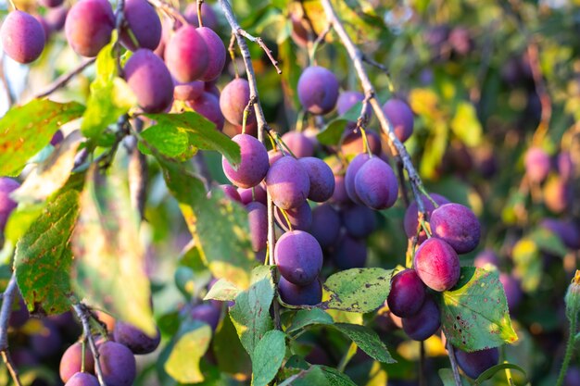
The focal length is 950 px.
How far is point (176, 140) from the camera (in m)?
0.503
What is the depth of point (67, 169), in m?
0.481
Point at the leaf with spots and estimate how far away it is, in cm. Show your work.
Position in the image: (112, 250)
Endpoints: (95, 170), (125, 320)
Size in pixels = sqrt((125 - 95)**2 + (320 - 170)**2) = 153 px
True size ~ 7.0 cm
Depth = focal length * true size / size in pixels = 950 * 7.0 / 153 = 43.5 cm
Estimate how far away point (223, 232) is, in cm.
46.8
